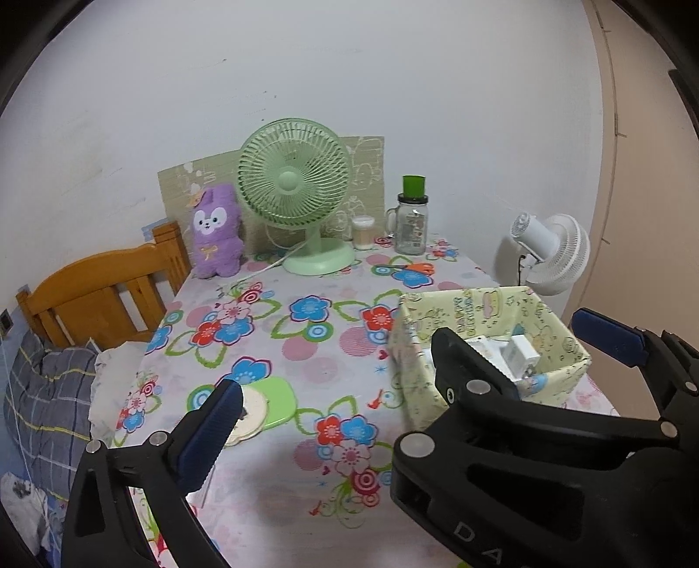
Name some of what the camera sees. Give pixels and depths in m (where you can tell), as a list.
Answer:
- small white plug-like block (520, 354): 0.294 m
- green desk fan (295, 192): 0.427 m
- purple plush toy (217, 232): 0.541 m
- floral tablecloth (280, 345): 0.392 m
- small clear tub (364, 232)

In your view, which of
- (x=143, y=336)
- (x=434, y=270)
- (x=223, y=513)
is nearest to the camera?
(x=223, y=513)

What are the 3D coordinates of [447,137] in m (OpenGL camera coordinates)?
(0.265, 0.469, -0.611)

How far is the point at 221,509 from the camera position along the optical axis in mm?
189

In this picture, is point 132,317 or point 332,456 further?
point 132,317

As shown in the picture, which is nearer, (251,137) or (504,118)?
(251,137)

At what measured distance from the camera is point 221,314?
1.524ft

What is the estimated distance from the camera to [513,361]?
30.9 centimetres

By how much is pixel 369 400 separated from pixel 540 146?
1.00m

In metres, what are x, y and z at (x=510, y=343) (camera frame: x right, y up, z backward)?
(0.213, -0.051, -0.316)

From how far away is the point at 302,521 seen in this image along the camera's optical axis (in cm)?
18.8

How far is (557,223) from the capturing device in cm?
66.7

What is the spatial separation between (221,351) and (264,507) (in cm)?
25.3

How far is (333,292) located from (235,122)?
48.0cm

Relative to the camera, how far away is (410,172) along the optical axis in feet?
2.15

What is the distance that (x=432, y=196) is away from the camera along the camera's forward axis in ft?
2.32

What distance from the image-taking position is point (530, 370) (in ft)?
0.95

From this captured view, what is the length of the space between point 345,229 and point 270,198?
1.007 ft
